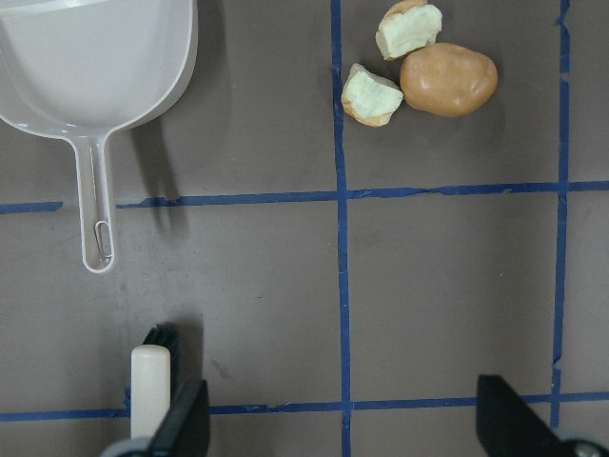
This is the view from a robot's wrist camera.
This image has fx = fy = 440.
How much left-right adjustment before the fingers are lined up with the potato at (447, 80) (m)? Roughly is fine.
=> Right 0.12 metres
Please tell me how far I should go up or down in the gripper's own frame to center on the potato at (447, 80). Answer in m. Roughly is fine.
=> Up 0.17 metres
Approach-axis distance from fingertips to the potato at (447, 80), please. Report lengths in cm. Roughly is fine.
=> 28 centimetres
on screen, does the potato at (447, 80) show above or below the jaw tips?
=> Above
